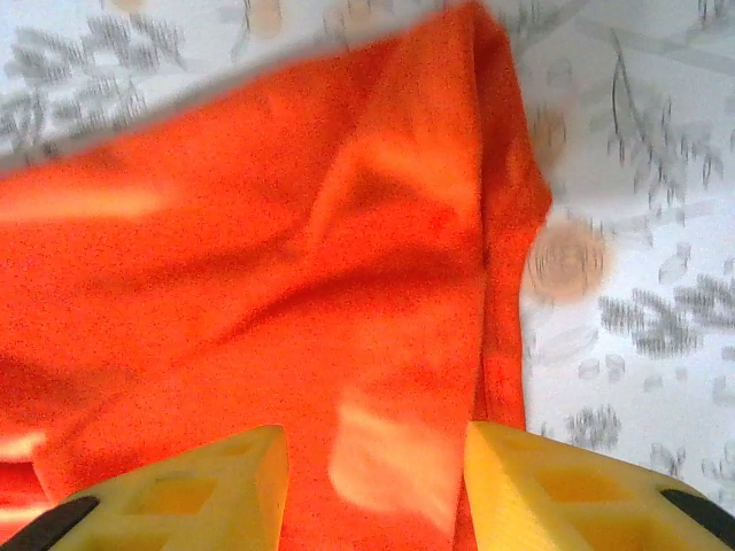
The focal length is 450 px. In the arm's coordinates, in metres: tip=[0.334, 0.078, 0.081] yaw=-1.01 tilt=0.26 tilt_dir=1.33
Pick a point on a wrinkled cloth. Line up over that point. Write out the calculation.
Wrinkled cloth: pixel (286, 264)
Spot straight below the gripper: (403, 344)
Offset right in the picture ~ -0.039 m
Offset up in the picture ~ 0.024 m
Picture right, in the arm's axes = (cos(yaw), sin(yaw)) = (cos(-1.01), sin(-1.01)) = (0.532, -0.847)
Picture up, in the arm's axes = (-sin(yaw), cos(yaw)) = (0.847, 0.532)
Move = offset right * picture right + offset up * picture up = -0.039 * (0.532, -0.847) + 0.024 * (0.847, 0.532) = (0.000, 0.046) m
Goal = tip + move = (0.334, 0.078) + (0.000, 0.046) = (0.334, 0.124) m
Distance to move = sqrt(0.000**2 + 0.046**2) = 0.046 m
Lined up before the move (within 0.02 m)? 0.046 >= 0.02, so no
